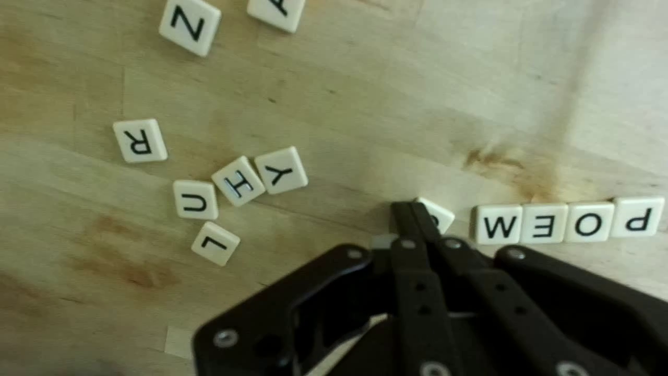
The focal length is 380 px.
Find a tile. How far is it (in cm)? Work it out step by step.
Pixel: (279, 165)
Edges: (260, 177), (302, 165)
Apparent span = √((302 - 260)² + (177 - 165)²) = 44 px
Actual span ≈ 1.9 cm
Distance = focal length · actual span / apparent span = 380 · 1.9 / 44 = 16.4 cm
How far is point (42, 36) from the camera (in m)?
0.15
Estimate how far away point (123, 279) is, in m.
0.21
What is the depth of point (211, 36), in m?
0.15
